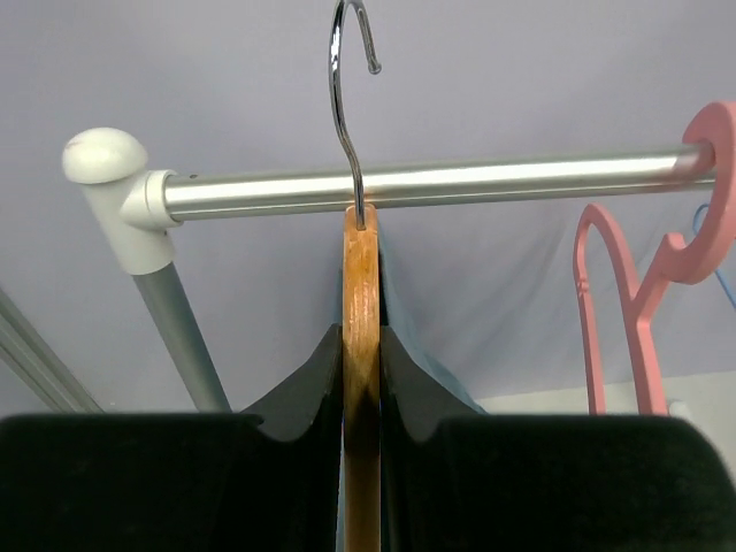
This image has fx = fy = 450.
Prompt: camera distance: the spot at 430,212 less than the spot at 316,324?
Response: yes

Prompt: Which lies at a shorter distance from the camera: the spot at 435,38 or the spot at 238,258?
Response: the spot at 435,38

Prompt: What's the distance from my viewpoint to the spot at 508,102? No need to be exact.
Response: 38 centimeters

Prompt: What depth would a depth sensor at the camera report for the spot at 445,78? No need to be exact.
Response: 36 centimeters

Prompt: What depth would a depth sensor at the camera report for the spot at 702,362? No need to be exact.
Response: 67 centimeters

